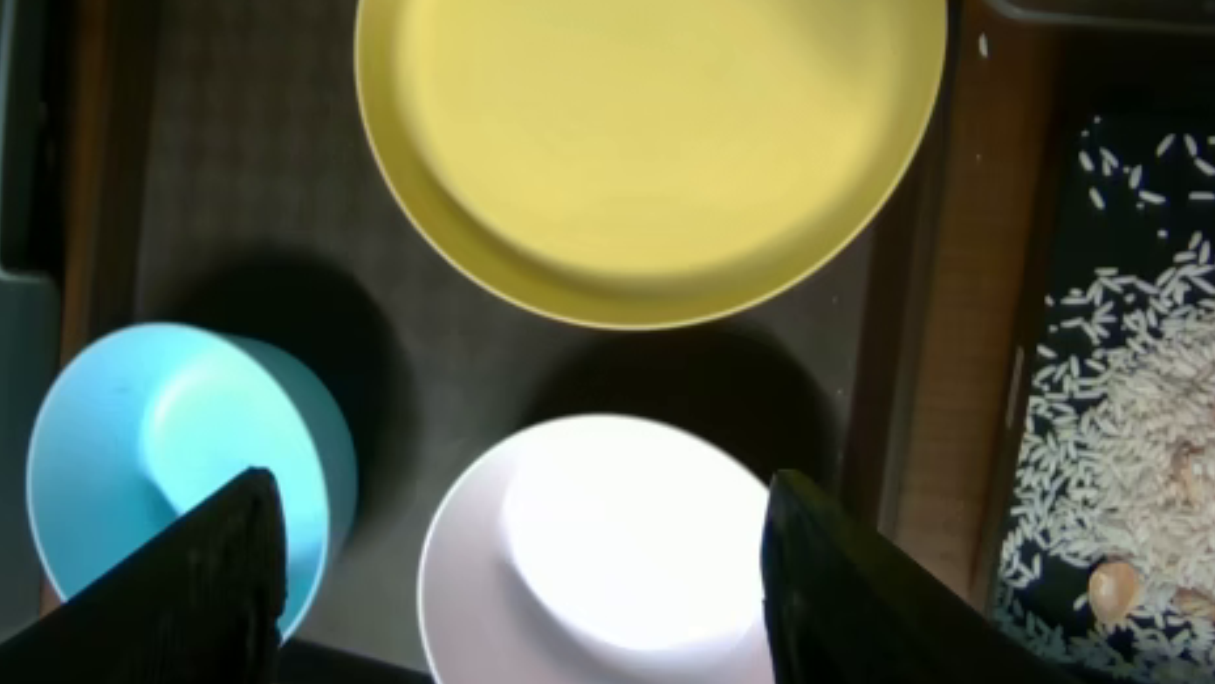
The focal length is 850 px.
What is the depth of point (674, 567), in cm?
28.0
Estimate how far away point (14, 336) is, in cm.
33.3
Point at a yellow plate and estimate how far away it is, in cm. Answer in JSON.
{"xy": [653, 53], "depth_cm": 28.2}
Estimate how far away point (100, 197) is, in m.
0.343
